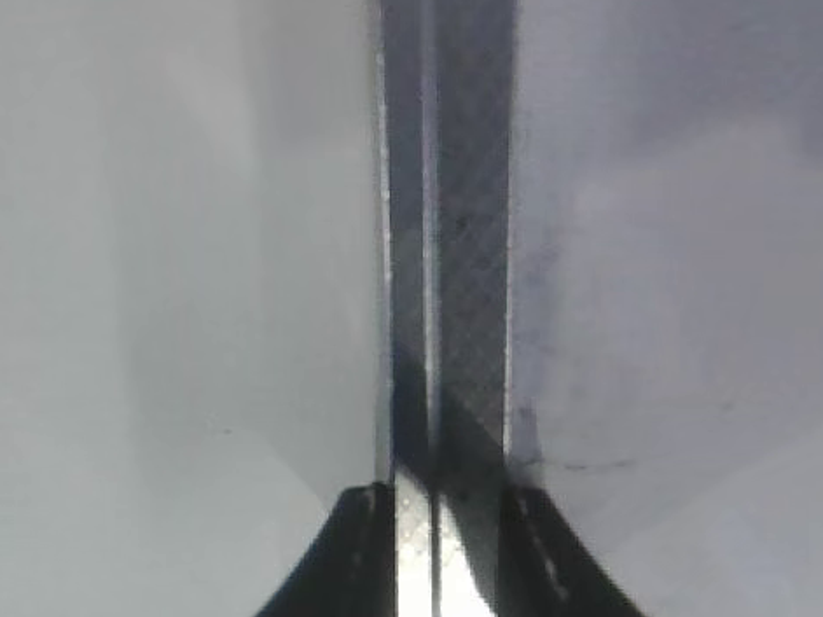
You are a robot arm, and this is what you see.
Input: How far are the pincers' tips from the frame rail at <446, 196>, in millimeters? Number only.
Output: 50
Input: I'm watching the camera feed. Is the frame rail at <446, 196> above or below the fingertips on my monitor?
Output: above
